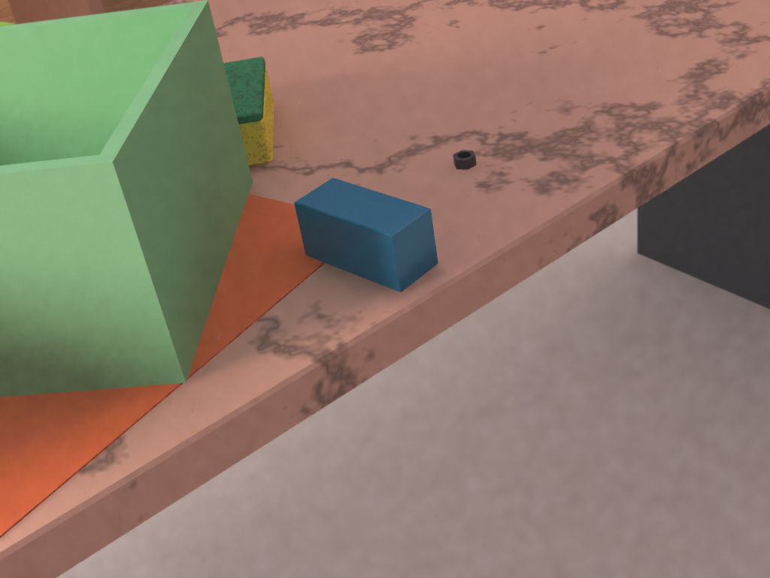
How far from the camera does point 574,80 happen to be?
2.317ft

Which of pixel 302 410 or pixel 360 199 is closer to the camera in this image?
pixel 302 410

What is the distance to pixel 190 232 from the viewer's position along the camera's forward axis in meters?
0.51

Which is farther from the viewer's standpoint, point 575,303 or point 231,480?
point 575,303

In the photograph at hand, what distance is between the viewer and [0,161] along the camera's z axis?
2.093 feet

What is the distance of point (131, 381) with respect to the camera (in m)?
0.48

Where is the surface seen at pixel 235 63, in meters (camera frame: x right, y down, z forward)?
(-0.108, -0.162, 0.721)

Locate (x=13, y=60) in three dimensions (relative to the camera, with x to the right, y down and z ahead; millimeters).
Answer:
(-222, -136, 598)

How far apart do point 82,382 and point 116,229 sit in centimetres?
9.3

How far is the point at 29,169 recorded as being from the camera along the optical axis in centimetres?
42.0

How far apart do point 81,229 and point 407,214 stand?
16.4 cm

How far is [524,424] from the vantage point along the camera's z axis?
4.647ft

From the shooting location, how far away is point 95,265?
44.5cm

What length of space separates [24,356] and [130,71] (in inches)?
7.98

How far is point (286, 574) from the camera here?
1.26 meters

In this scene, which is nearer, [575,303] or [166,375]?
[166,375]

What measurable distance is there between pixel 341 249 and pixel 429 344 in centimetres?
107.5
